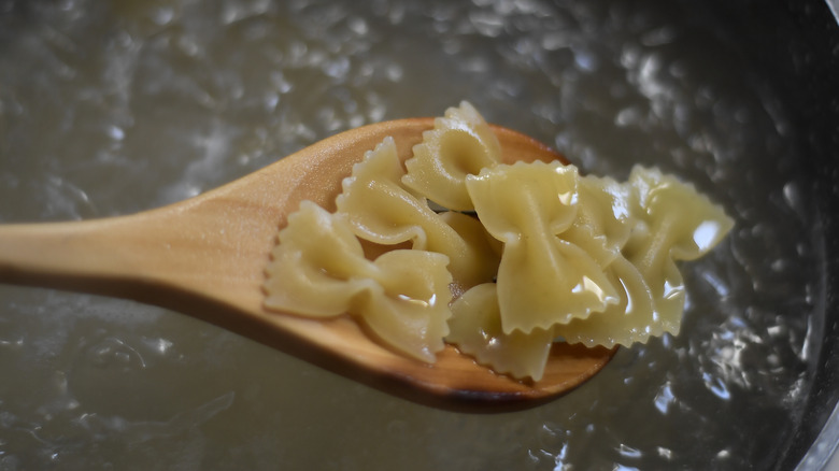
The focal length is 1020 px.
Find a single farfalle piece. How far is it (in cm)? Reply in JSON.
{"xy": [359, 283], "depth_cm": 21.6}
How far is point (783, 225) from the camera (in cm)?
27.2
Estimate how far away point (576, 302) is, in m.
0.221
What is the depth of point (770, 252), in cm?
26.9
